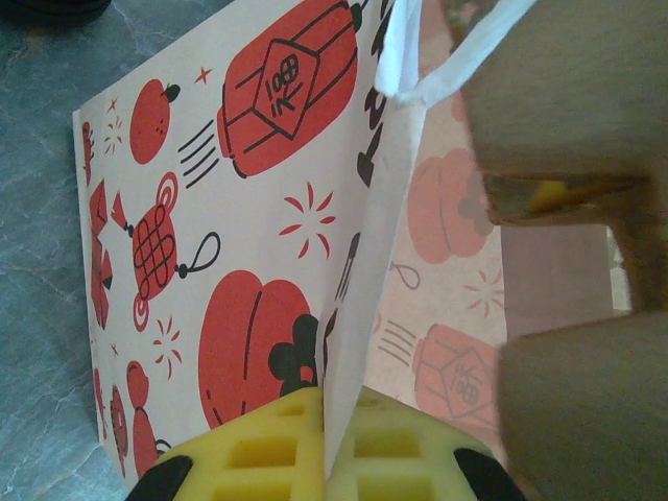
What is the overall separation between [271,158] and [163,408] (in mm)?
115

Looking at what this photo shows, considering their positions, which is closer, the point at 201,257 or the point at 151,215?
the point at 201,257

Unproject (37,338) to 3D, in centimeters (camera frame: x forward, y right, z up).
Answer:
(24.3, -17.5, -5.2)

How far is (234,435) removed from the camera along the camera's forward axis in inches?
2.69

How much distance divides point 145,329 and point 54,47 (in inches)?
8.19

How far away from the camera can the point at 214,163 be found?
0.494 ft

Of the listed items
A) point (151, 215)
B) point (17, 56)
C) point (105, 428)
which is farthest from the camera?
point (17, 56)

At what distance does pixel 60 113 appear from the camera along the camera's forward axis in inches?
10.28

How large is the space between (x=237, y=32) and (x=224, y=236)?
2.92 inches

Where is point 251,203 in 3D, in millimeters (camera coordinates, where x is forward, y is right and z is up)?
(136, -26, 16)

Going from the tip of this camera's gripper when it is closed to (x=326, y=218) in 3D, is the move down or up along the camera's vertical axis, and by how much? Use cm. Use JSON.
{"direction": "up", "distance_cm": 4.4}

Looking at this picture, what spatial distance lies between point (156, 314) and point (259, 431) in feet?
0.40

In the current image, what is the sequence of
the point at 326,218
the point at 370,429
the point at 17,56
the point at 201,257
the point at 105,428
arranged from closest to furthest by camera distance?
the point at 370,429 → the point at 326,218 → the point at 201,257 → the point at 105,428 → the point at 17,56

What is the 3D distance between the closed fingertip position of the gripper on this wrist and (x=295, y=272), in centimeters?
3.9

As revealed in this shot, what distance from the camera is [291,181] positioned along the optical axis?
123 mm

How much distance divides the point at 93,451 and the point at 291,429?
25.2 cm

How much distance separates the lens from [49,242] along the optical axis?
252mm

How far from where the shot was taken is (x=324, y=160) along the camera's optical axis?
114mm

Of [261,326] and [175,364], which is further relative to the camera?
[175,364]

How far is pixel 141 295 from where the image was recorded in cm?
18.6

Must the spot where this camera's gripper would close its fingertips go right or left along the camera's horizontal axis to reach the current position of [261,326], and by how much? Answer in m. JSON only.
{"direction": "left", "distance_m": 0.022}

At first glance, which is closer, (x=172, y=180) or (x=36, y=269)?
(x=172, y=180)

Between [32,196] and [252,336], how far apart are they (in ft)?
0.68

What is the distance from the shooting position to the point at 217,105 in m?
0.15

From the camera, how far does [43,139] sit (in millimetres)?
254

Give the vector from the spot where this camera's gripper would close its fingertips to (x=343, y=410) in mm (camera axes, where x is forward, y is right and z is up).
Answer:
(-27, 1, 9)

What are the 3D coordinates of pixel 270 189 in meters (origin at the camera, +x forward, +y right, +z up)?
(0.130, -0.018, 0.020)
